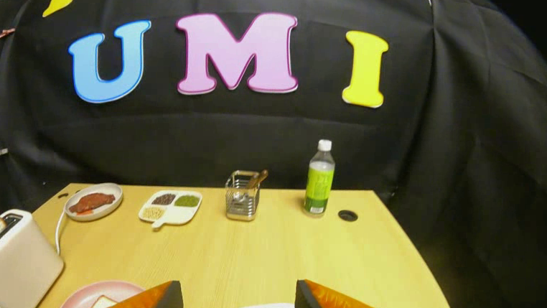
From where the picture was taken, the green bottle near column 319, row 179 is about 0.514 meters away.
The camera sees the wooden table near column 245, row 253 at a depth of 0.420 meters.
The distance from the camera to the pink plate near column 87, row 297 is 0.221 meters.
